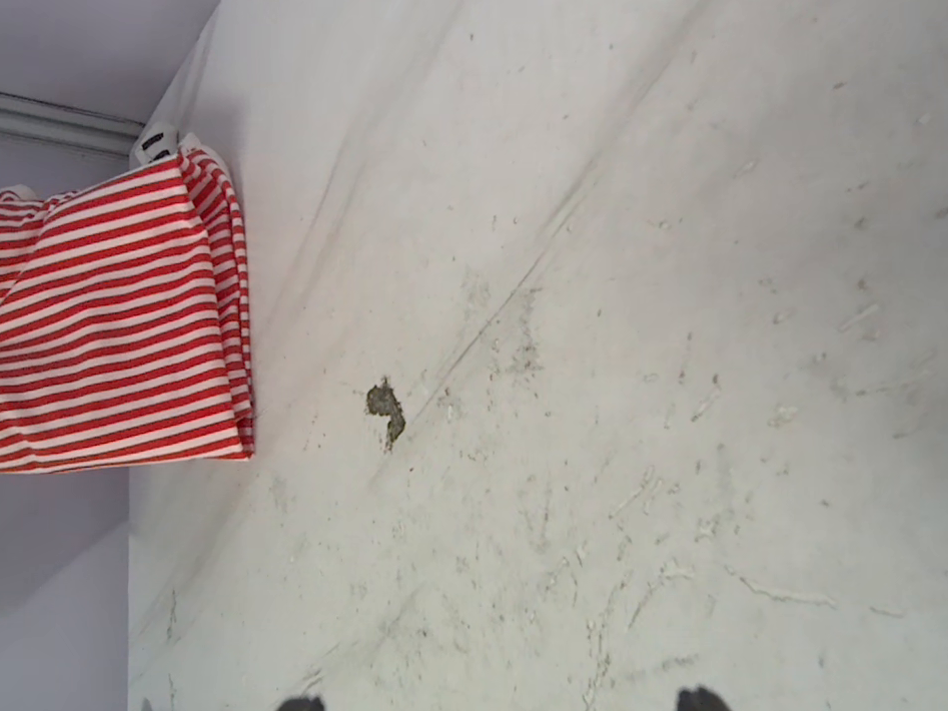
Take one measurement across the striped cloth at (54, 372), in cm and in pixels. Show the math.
True size ~ 16.0 cm
Opposite edges: (41, 200), (62, 471)
Size in the image = sqrt((62 - 41)**2 + (471 - 200)**2) = 272 px
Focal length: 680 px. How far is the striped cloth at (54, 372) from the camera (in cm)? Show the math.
Depth = focal length * true size / size in the image = 680 * 16.0 / 272 = 40.0 cm
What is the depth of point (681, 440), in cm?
16.3
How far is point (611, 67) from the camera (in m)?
0.18
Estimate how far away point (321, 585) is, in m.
0.32
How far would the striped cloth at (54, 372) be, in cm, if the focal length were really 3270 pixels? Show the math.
Depth = focal length * true size / size in the image = 3270 * 16.0 / 272 = 192.4 cm
